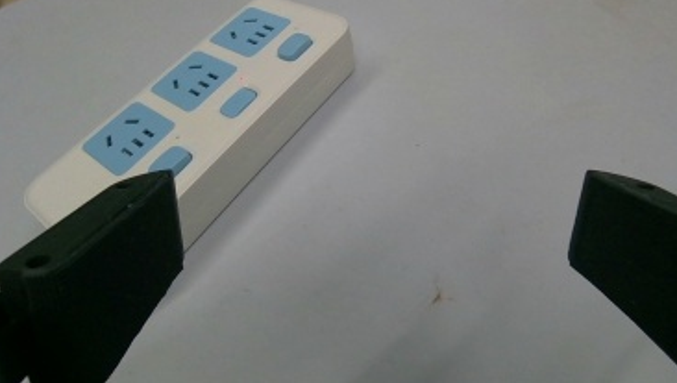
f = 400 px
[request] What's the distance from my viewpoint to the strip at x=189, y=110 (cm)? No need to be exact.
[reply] 19 cm.
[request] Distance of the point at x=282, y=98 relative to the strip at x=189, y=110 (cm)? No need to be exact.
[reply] 4 cm.
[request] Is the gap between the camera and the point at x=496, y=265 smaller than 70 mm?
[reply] Nope.
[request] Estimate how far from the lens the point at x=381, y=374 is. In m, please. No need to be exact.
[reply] 0.14 m.
